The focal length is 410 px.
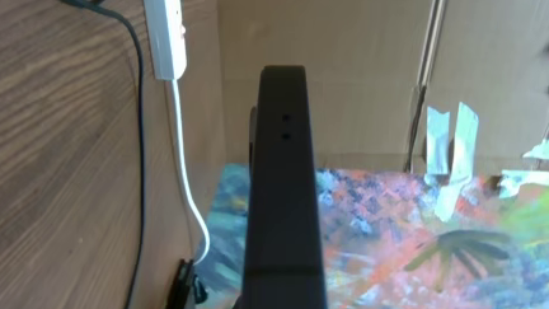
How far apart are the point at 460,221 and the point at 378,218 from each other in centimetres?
21.9

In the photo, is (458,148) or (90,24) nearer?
(90,24)

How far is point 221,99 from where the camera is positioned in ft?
2.939

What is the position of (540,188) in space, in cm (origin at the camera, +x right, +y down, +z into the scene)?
(66.2, 8.5, 99.8)

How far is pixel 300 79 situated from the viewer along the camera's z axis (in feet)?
0.379

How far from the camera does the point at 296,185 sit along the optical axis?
87 millimetres

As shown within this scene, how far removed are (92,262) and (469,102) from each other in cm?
82.9

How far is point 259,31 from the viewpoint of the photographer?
843 millimetres

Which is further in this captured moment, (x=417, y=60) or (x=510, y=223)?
(x=510, y=223)

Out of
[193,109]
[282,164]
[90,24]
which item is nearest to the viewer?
[282,164]

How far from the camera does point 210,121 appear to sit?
795mm

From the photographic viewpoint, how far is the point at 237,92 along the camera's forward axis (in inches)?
35.61

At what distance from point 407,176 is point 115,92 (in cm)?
78.4

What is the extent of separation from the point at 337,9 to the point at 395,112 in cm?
25.9

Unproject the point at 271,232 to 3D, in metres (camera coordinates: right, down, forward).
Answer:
(-0.001, 0.015, 0.079)

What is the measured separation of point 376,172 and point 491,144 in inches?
10.65

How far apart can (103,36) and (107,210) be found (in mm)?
151

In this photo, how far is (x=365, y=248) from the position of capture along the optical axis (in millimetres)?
1111

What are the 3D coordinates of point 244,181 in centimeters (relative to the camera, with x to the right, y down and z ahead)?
(-7.4, 6.7, 103.1)

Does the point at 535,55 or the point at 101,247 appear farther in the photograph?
the point at 535,55

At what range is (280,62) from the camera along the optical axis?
871 mm

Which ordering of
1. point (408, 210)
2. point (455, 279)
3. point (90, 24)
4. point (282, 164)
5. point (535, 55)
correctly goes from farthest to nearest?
point (455, 279), point (408, 210), point (535, 55), point (90, 24), point (282, 164)

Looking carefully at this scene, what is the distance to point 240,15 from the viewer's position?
831 mm
